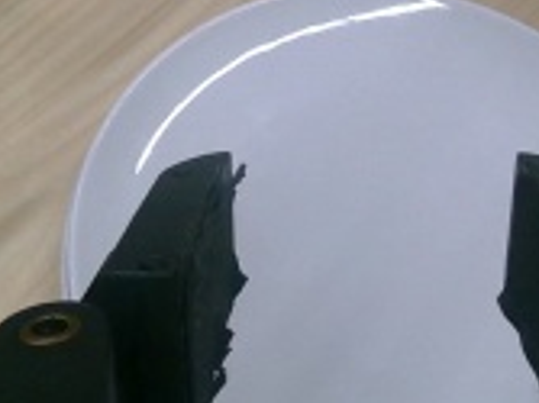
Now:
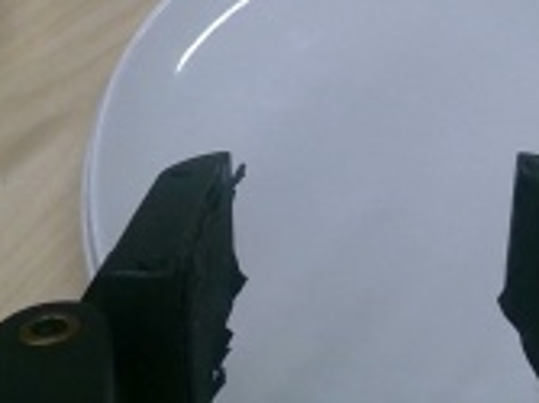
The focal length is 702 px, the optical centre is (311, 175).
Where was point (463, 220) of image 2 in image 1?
[415, 273]
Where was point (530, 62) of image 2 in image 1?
[470, 122]
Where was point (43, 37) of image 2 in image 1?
[20, 123]
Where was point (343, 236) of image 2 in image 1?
[306, 295]
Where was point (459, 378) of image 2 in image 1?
out of view
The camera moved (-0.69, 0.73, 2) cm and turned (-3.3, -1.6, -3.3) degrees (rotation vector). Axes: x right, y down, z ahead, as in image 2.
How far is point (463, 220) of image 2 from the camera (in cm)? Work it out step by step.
Match in image 1: (415, 273)
Lens distortion: small
Corrected for the turn = (415, 273) rotated by (3.3, 1.6, 3.3) degrees = (430, 239)
Parallax in x = 430 - 463 = -33 px
Pixels from centre = 430 - 311 = 119 px
Depth = (focal length * move right - pixels from centre * move ahead) / parallax = (702 * (-0.69) - 119 * 2) / (-33) = (-484.38 - 238) / (-33) = -722.38 / (-33) = 21.9 cm
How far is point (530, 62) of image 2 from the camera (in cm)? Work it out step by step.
Match in image 1: (470, 122)
Lens distortion: small
Corrected for the turn = (470, 122) rotated by (3.3, 1.6, 3.3) degrees = (496, 91)
Parallax in x = 496 - 530 = -34 px
Pixels from centre = 496 - 311 = 185 px
Depth = (focal length * move right - pixels from centre * move ahead) / parallax = (702 * (-0.69) - 185 * 2) / (-34) = (-484.38 - 370) / (-34) = -854.38 / (-34) = 25.1 cm
